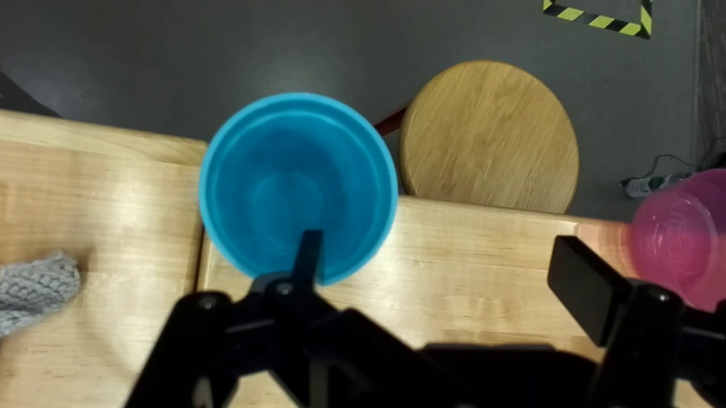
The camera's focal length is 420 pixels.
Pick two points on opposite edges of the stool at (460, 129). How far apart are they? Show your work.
True span ≈ 38.2 cm
Edge pixels: (381, 121), (577, 143)
Span in pixels = √((577 − 381)² + (143 − 121)²) = 197 px
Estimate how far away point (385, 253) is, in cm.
32.1
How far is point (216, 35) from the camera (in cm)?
131.7
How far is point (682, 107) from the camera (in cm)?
169.9
